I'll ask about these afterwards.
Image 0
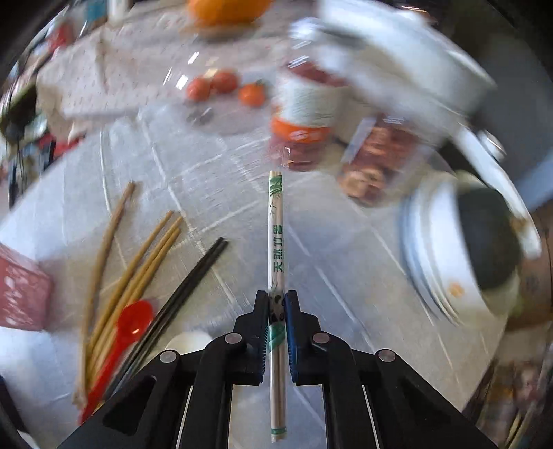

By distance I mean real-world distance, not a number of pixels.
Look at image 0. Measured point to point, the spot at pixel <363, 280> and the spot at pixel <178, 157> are 22 centimetres apart.
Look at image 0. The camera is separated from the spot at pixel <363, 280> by 18 centimetres.
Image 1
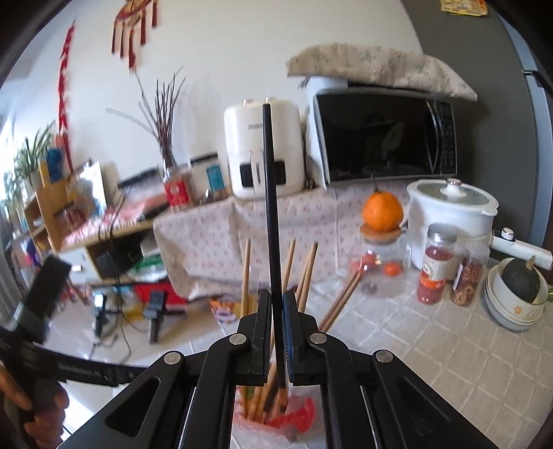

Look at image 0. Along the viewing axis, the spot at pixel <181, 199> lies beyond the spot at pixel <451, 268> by 6 centimetres.
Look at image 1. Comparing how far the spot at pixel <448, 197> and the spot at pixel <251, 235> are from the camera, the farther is the spot at pixel <251, 235>.
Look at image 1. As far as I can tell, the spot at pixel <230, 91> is 68 centimetres from the camera.
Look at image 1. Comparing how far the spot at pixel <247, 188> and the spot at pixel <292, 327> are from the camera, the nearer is the spot at pixel <292, 327>.
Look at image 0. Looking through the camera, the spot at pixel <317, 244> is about 18 centimetres away.
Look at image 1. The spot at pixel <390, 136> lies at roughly 46 centimetres from the camera.
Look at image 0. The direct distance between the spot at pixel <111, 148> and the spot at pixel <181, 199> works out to 16 centimetres.
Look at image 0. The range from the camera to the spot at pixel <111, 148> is 20 centimetres.
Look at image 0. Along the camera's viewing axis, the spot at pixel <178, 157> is 20 centimetres out.
